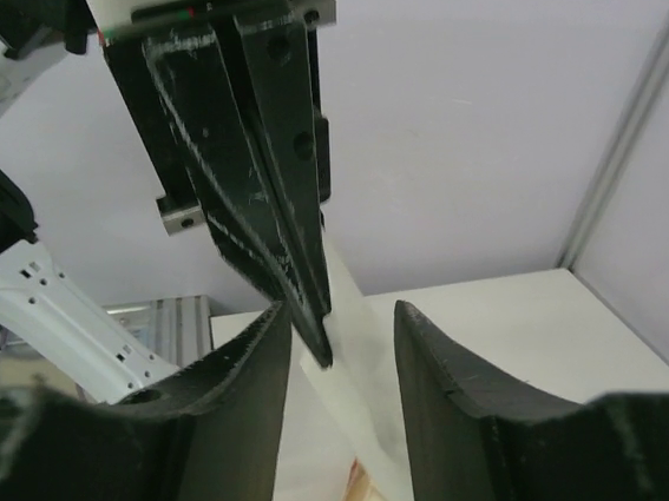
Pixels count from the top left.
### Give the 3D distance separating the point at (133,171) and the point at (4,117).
approx 0.151 m

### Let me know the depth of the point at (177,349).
0.683 m or so.

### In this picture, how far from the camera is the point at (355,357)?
It's roughly 0.171 m from the lens.

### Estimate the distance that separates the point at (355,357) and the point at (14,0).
About 0.225 m apart.

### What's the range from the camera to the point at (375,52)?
Depth: 0.621 m.

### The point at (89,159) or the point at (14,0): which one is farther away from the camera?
The point at (89,159) is more distant.

